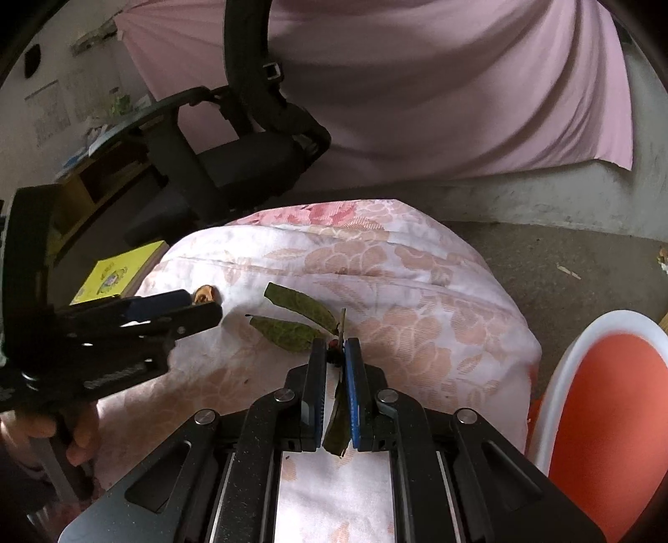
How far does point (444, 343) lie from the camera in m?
0.123

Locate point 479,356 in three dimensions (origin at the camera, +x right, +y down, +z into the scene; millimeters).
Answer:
(78, 41, 114)

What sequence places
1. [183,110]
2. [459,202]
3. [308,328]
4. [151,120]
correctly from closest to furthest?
[308,328]
[151,120]
[183,110]
[459,202]

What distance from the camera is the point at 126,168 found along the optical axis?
63.2 cm

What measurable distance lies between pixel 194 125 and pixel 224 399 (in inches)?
37.75

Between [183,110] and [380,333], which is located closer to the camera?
[380,333]

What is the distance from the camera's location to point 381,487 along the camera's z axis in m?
0.081

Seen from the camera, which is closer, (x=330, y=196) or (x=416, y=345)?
(x=416, y=345)

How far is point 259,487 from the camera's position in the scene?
42 mm

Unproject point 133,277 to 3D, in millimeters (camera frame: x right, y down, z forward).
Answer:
(-224, -1, 228)

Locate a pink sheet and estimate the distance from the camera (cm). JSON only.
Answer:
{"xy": [459, 84], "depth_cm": 54.1}

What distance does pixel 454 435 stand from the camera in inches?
2.45

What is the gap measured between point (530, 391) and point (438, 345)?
74 mm

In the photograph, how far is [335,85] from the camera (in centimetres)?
62.0

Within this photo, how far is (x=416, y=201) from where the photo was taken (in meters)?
0.935

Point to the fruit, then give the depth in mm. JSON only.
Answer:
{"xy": [205, 293], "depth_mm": 180}

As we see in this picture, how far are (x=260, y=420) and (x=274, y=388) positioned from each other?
71 millimetres

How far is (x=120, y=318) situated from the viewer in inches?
5.52

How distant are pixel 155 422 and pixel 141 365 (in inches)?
2.59
